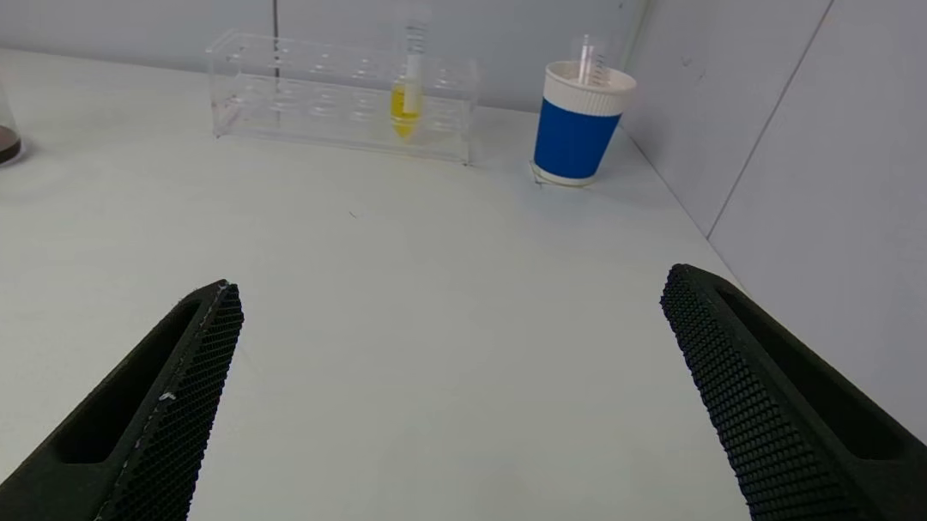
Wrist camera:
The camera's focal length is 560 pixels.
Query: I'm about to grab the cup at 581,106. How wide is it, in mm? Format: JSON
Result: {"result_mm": 64}
